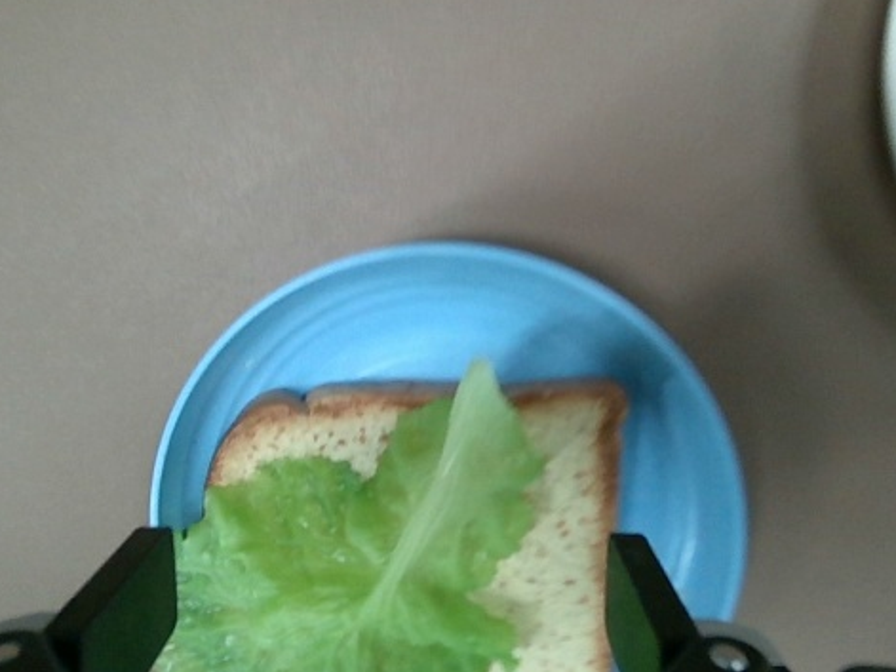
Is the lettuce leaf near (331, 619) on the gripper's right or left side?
left
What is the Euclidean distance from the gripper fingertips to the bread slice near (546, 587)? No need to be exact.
approx. 10 cm
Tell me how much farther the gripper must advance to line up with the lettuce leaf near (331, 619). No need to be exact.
approx. 5 cm
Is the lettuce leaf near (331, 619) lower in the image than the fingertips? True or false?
true
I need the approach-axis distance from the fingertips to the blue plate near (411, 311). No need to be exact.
approx. 8 cm
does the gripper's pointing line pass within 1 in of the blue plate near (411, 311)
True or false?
false
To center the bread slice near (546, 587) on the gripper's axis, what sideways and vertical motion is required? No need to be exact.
4 cm right, 5 cm down
